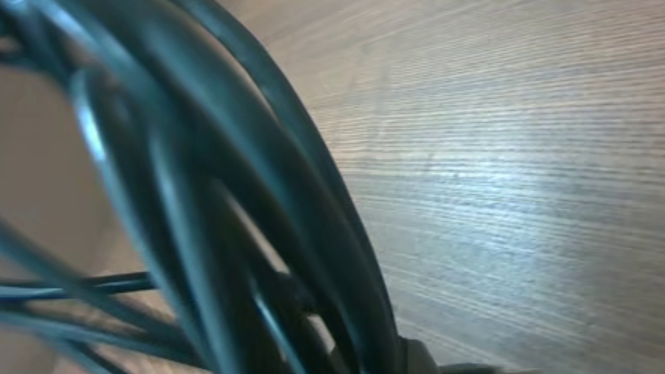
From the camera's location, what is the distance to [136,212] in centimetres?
6.6

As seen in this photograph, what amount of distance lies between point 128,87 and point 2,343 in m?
0.90

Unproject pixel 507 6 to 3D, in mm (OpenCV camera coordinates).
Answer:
(98, -100, 261)

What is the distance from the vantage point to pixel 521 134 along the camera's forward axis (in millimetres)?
228

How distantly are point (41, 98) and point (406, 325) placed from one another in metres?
0.76

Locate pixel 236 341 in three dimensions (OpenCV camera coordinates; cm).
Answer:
(-1.2, 2.0, 6.5)

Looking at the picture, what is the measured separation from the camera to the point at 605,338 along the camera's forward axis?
17.1 cm

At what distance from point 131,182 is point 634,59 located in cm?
20.6

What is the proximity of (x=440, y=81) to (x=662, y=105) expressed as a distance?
131mm

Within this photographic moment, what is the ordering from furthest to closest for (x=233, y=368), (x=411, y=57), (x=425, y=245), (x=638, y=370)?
(x=411, y=57) > (x=425, y=245) > (x=638, y=370) > (x=233, y=368)

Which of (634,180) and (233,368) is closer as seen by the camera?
(233,368)

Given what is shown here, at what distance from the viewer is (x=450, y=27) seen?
29.5cm

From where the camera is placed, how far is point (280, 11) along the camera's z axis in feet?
1.71

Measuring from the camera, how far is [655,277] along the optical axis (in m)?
0.16

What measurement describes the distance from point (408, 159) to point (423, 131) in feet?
0.06

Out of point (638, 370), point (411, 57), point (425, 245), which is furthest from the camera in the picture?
point (411, 57)

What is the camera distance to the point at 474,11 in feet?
0.92

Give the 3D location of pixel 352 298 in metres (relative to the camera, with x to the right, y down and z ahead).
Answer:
(0.003, 0.017, 0.073)

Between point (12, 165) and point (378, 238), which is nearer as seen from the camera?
point (378, 238)

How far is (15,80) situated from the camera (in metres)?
0.79

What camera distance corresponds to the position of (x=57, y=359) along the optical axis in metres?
0.83

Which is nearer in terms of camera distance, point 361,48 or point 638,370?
point 638,370
